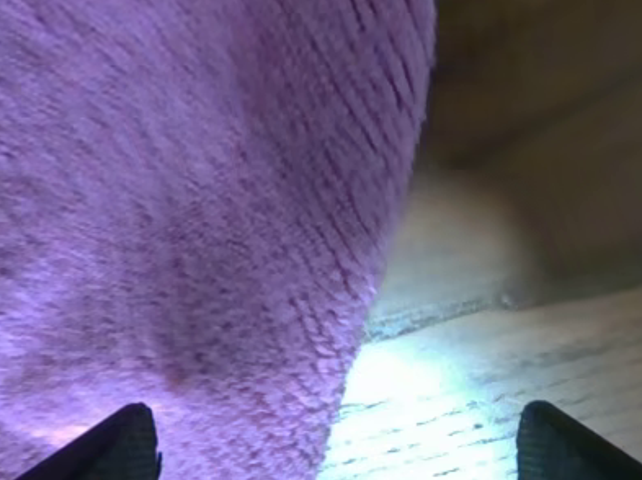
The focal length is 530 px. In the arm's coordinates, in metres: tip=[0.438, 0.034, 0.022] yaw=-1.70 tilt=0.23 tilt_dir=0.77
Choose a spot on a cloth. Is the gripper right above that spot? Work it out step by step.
Cloth: at (115, 131)
Spot straight below the gripper: (353, 365)
Gap right in the image: about -0.047 m
Gap up in the image: about 0.053 m
Image right, in the arm's axes = (cos(yaw), sin(yaw)) = (cos(-1.70), sin(-1.70)) = (-0.129, -0.992)
Image up, in the arm's axes = (-sin(yaw), cos(yaw)) = (0.992, -0.129)
Move = gap right * image right + gap up * image up = -0.047 * (-0.129, -0.992) + 0.053 * (0.992, -0.129) = (0.059, 0.040) m
New position = tip + move = (0.438, 0.034) + (0.059, 0.040) = (0.497, 0.074) m
Length of the move = sqrt(0.059^2 + 0.040^2) = 0.071 m
Lined up (within 0.02 m)? 0.071 >= 0.02, so no
